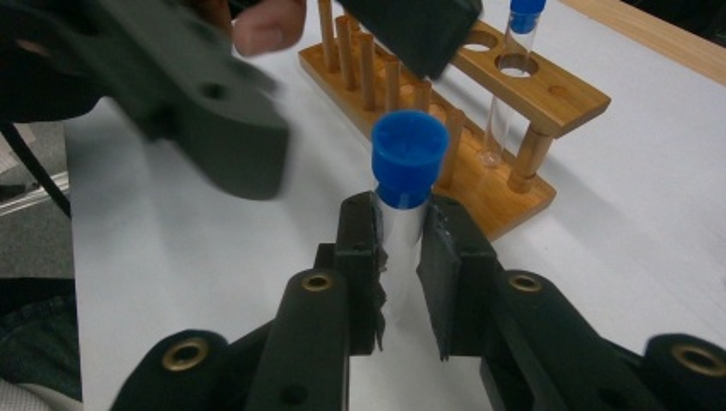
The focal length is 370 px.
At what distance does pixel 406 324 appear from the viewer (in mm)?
202

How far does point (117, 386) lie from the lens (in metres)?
0.19

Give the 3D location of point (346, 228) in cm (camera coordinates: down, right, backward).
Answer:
(0.5, -0.3, -7.7)

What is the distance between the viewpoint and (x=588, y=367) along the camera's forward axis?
1.83 inches

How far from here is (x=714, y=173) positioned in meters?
0.26

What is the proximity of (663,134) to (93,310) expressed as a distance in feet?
1.33

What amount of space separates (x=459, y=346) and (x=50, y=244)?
51.39 inches

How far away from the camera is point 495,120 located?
222mm

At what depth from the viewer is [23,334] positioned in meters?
0.26

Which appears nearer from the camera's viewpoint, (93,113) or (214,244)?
(214,244)

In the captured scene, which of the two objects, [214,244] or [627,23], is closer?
[214,244]

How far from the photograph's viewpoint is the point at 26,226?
3.494ft

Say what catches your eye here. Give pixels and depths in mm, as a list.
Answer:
- cap (410,158): 67 mm
- wooden rack (507,86): 186 mm

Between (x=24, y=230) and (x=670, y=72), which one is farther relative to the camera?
(x=24, y=230)

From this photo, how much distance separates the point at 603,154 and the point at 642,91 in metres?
0.09

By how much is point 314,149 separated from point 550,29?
10.95 inches

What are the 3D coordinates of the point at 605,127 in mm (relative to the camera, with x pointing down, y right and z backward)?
(-60, 188, -287)

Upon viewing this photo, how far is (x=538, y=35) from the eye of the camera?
36.9cm
